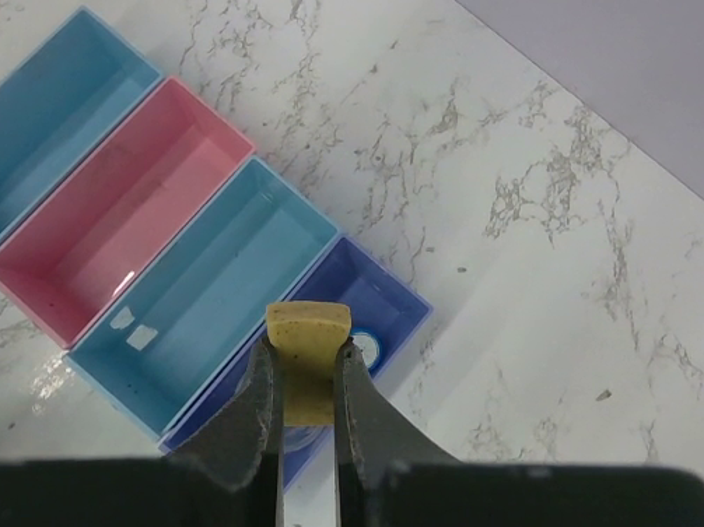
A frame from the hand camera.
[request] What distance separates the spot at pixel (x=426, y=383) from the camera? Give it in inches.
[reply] I'd estimate 15.8 in.
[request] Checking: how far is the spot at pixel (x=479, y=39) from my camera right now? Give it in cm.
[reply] The spot at pixel (x=479, y=39) sits about 45.0 cm away.
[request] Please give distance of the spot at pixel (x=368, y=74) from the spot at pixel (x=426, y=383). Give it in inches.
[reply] They're about 9.5 in apart.
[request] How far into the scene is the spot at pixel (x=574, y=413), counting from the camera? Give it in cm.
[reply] The camera is 41.2 cm from the spot at pixel (x=574, y=413).
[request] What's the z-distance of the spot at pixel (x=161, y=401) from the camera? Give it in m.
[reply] Maybe 0.360 m.
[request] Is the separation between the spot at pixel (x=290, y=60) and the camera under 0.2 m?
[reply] No
